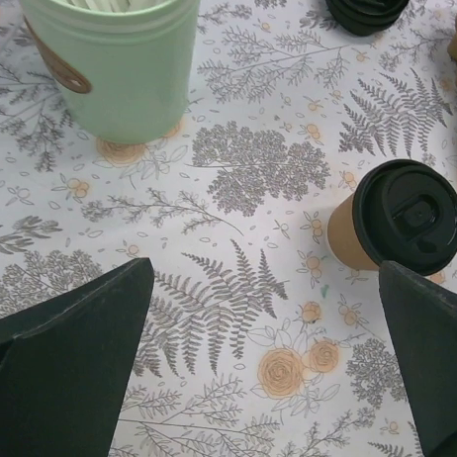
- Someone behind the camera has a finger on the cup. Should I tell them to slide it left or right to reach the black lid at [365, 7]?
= right
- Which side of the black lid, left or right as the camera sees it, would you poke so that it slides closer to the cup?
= right
